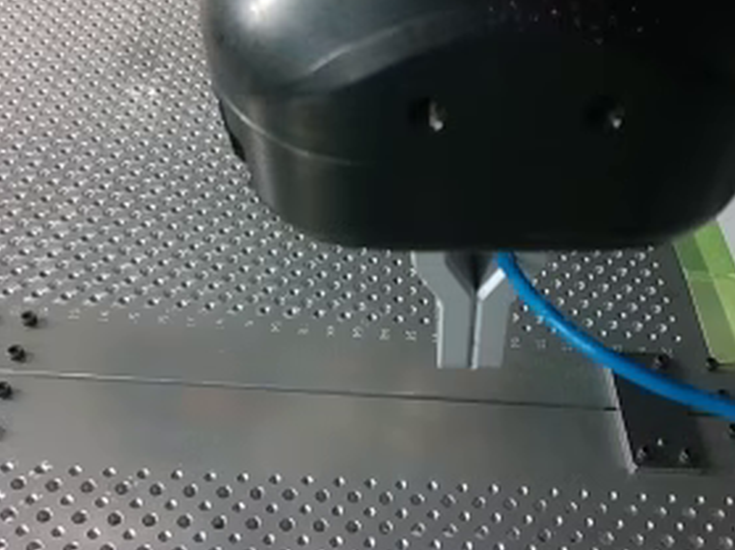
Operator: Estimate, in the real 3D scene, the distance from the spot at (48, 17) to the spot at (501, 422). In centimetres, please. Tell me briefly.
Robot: The distance of the spot at (48, 17) from the spot at (501, 422) is about 61.9 cm.
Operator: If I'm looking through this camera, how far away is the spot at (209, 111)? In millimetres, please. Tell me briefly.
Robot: The depth of the spot at (209, 111) is 755 mm.
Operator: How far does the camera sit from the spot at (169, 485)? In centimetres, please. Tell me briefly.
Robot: Along the camera's viewing axis, the spot at (169, 485) is 49.3 cm out.
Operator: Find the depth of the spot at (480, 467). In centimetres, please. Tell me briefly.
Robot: The range from the camera to the spot at (480, 467) is 52.0 cm.
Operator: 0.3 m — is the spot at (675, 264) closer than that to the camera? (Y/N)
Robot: N
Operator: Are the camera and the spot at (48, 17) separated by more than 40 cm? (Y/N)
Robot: Y
